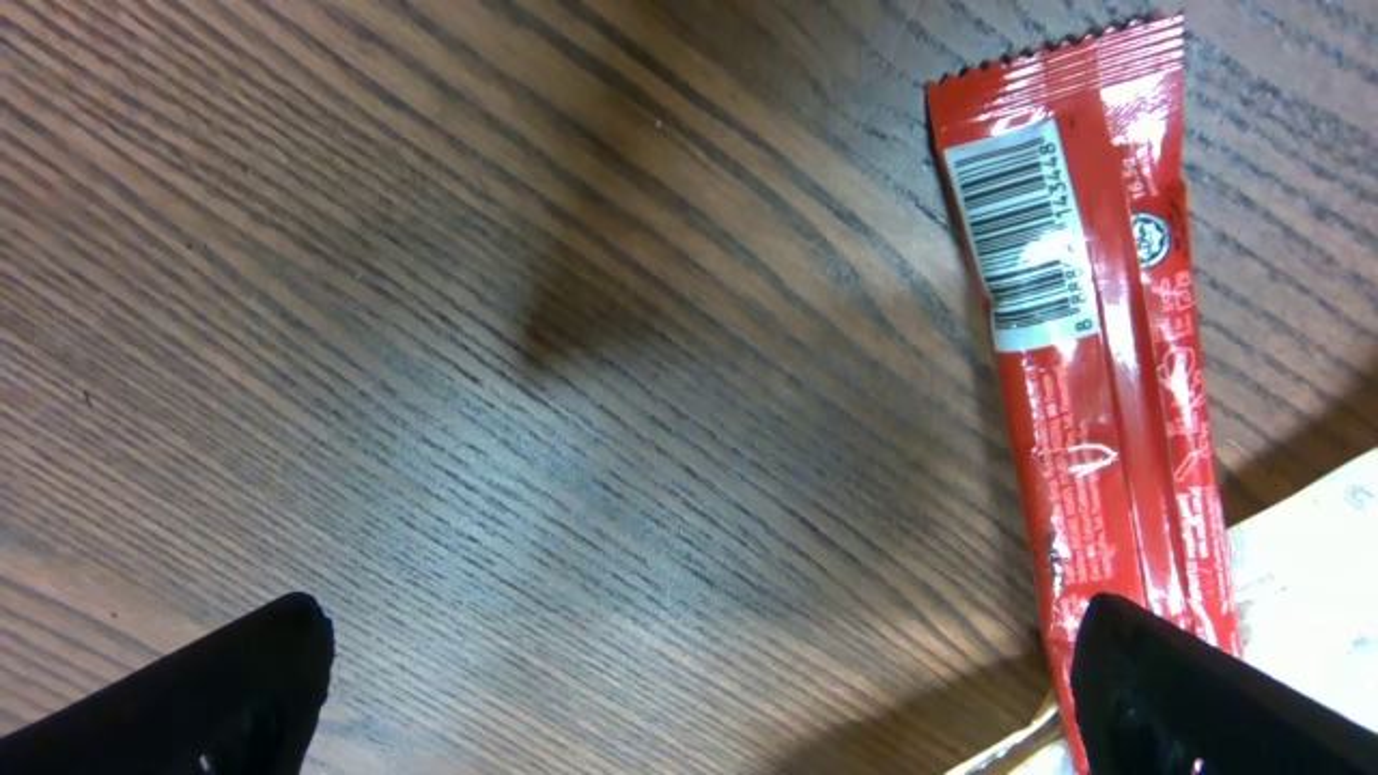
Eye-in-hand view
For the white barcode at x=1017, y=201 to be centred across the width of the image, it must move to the left.
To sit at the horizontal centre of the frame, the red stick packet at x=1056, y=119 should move left.
